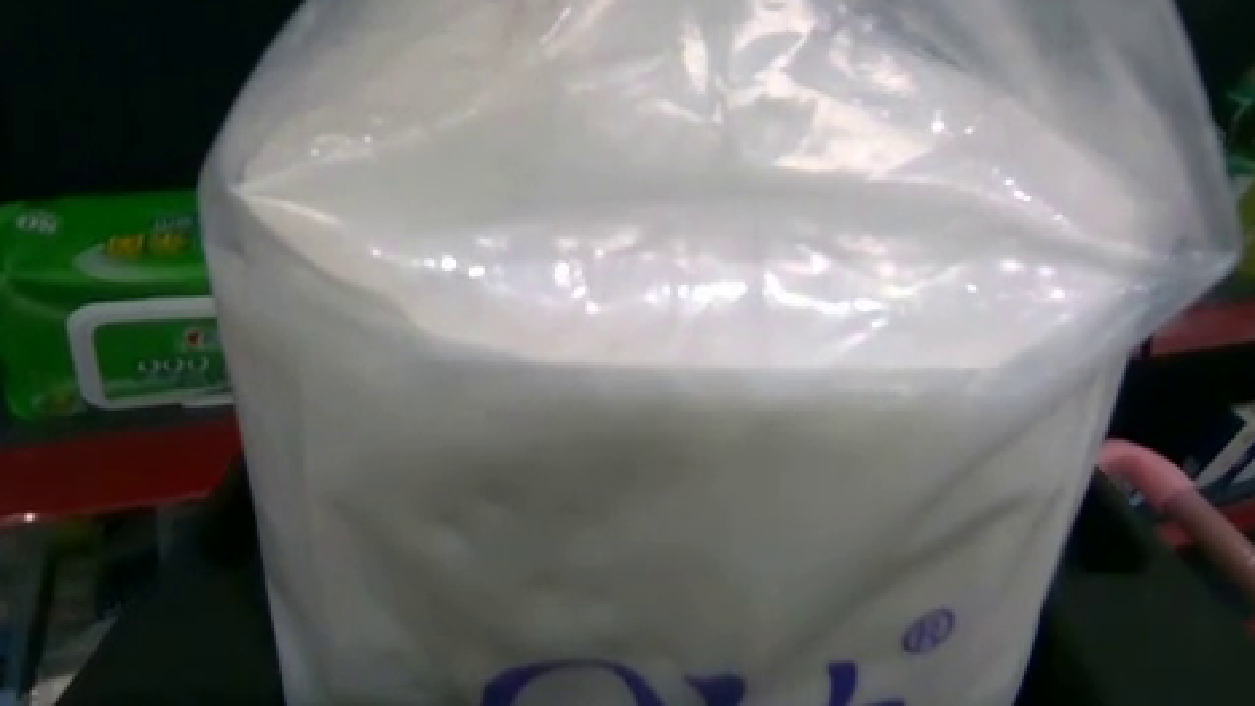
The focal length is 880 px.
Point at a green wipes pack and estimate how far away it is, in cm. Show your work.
Pixel: (73, 272)
Opposite edges: (51, 201), (69, 412)
Span in the image = sqrt((69 - 51)^2 + (412 - 201)^2) = 212 px
Real span: about 9.6 cm
Distance from the camera = focal length * real span / span in the image = 880 * 9.6 / 212 = 39.8 cm
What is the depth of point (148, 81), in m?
0.591
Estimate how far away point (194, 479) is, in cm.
43.0
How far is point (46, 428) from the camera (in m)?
0.406
